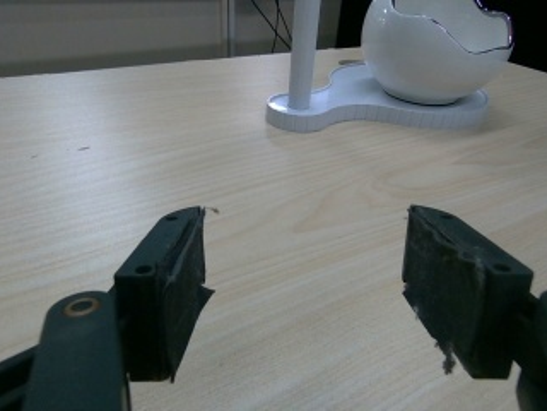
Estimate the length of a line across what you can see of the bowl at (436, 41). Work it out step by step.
Real span: about 12.4 cm
Edge pixels: (363, 52), (510, 52)
Span in pixels = 510 - 363 = 147 px
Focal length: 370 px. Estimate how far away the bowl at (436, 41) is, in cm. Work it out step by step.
Distance = focal length * real span / span in pixels = 370 * 12.4 / 147 = 31.2 cm
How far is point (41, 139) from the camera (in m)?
0.28
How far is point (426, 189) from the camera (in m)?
0.26
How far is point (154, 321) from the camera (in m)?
0.07
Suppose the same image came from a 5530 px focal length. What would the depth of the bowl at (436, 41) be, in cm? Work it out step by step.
Distance = focal length * real span / span in pixels = 5530 * 12.4 / 147 = 466.5 cm
